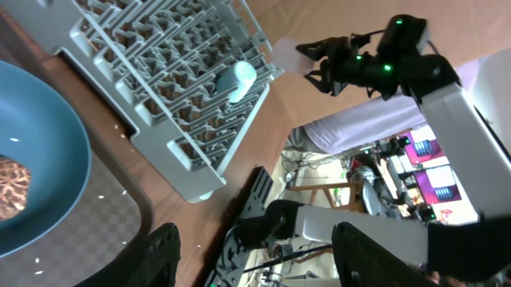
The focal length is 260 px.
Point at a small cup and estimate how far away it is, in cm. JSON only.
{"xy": [240, 76], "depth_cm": 56.7}
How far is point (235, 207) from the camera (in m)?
0.579
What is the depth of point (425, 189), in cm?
283.8
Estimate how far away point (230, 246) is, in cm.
49.9
